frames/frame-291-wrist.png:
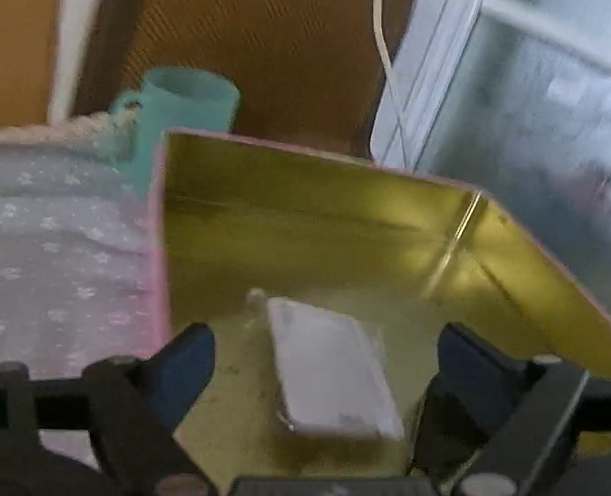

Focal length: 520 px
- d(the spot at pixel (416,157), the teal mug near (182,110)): 32.0 cm
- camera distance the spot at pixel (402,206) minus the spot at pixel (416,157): -16.2 cm
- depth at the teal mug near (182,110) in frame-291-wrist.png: 37.8 cm
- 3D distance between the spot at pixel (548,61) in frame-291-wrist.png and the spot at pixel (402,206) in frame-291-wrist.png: 22.8 cm
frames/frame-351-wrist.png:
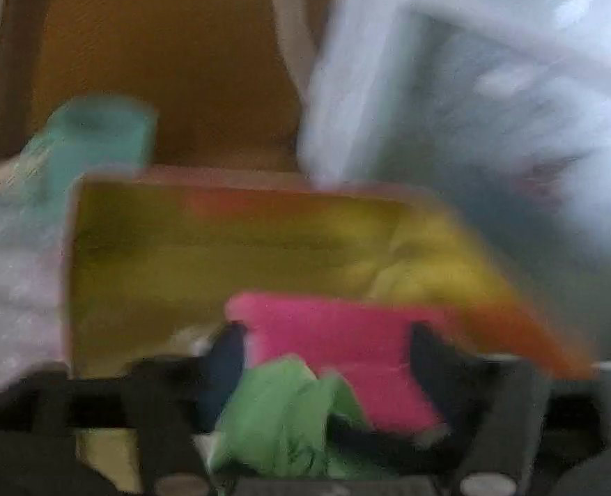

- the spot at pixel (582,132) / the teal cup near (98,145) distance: 40.1 cm
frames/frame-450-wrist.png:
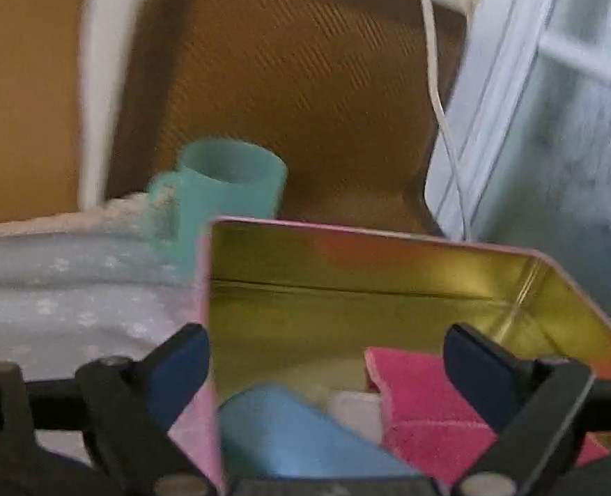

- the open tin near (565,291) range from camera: 40.3 cm
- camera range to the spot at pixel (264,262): 36.4 cm
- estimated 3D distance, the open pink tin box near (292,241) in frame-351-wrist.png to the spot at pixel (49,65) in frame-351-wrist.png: 23.8 cm
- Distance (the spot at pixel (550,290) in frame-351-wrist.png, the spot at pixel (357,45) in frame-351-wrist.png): 32.8 cm
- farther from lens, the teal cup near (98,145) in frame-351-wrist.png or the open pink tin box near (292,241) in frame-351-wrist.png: the open pink tin box
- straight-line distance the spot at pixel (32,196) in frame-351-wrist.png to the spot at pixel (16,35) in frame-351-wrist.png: 12.4 cm
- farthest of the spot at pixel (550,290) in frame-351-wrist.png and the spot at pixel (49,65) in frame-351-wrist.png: the spot at pixel (550,290) in frame-351-wrist.png
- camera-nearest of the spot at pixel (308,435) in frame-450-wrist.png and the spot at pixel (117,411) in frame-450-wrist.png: the spot at pixel (117,411) in frame-450-wrist.png
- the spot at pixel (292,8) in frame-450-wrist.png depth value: 34.3 cm
